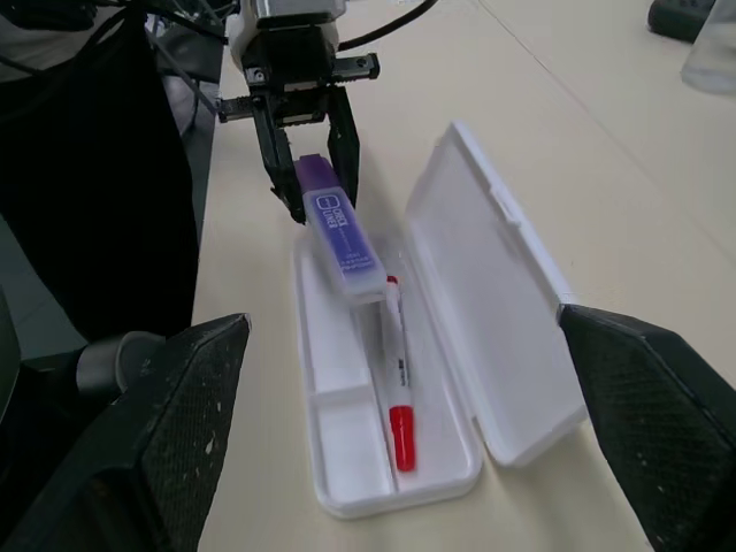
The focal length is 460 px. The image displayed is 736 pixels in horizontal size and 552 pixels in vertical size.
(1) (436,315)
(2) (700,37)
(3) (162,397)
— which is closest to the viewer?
(3) (162,397)

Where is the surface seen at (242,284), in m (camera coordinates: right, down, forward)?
(-0.086, 0.005, 0.318)

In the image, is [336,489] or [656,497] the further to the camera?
[336,489]

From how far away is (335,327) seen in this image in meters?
0.29

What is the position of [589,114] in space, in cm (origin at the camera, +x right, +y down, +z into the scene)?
(22.1, -16.1, 44.3)

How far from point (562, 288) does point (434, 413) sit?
0.338 feet

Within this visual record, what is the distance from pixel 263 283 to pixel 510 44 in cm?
45.3

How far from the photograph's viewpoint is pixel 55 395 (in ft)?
1.26

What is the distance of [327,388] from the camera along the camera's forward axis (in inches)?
10.26

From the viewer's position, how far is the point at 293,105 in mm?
279

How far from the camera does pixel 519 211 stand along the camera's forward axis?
21.1 cm

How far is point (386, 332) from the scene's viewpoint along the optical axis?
28.2 centimetres

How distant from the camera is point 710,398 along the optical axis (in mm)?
61

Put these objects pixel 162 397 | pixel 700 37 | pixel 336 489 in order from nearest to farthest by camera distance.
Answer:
pixel 162 397 → pixel 336 489 → pixel 700 37

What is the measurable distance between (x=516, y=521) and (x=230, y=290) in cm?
22.1

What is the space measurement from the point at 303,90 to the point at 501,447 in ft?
0.75

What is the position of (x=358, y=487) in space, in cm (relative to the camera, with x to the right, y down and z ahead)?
(-0.3, 10.4, 22.6)

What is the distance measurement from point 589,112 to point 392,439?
0.39 meters

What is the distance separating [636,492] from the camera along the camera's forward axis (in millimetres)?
75

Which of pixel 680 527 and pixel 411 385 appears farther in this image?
pixel 411 385

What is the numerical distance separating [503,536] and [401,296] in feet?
0.48

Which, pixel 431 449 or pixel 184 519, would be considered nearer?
pixel 184 519

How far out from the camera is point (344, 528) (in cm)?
21.4
